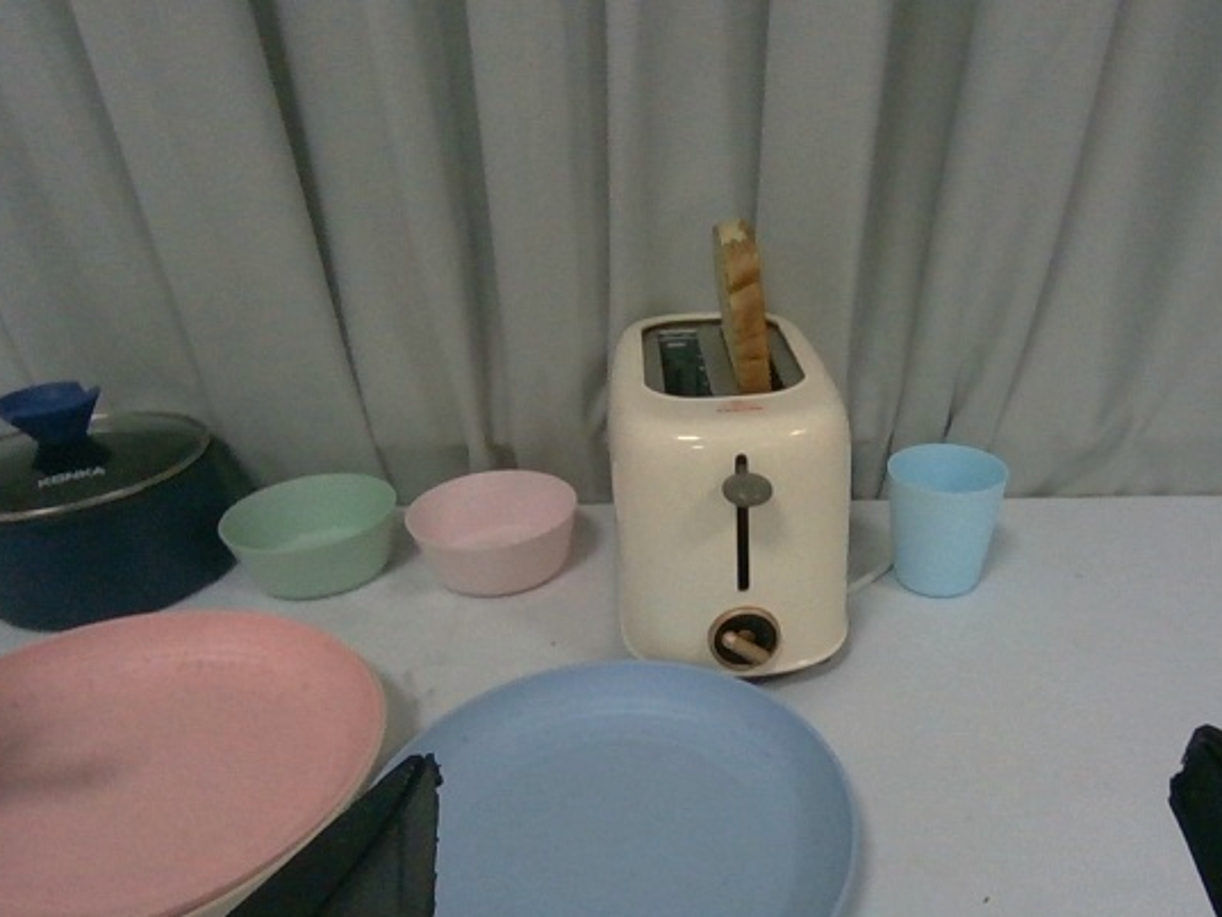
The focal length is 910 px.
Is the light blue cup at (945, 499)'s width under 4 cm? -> No.
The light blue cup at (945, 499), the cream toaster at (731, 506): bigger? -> cream toaster
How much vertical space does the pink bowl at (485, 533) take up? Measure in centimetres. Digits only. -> 4.4
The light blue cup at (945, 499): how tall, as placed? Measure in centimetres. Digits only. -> 8.3
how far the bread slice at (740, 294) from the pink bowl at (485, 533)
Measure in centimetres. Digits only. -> 28.3
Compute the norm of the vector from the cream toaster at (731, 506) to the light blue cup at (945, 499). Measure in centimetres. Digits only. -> 16.7
